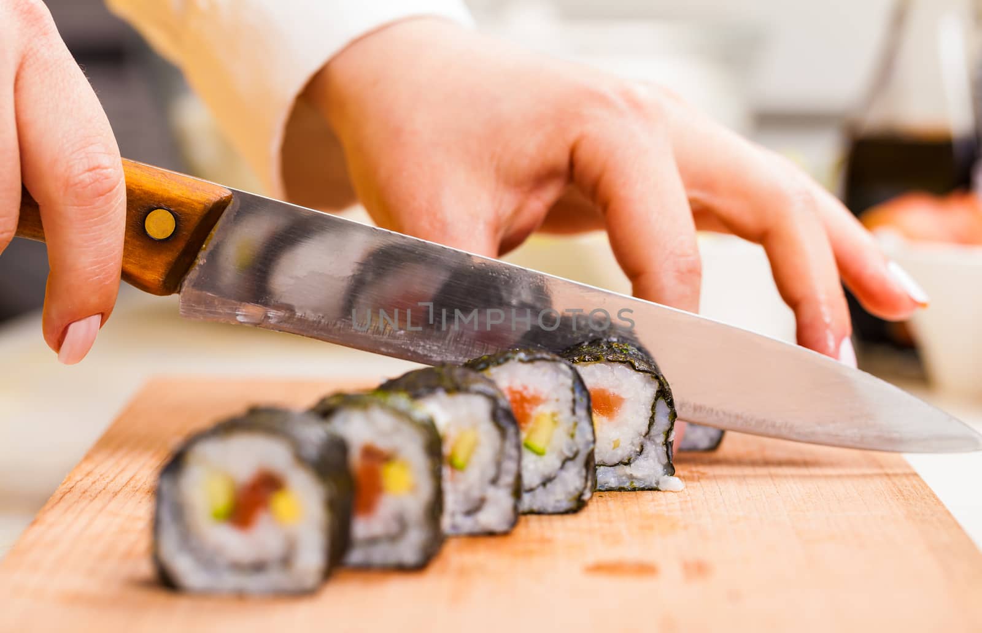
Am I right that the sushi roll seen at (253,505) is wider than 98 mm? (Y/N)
N
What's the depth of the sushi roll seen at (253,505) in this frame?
273 mm
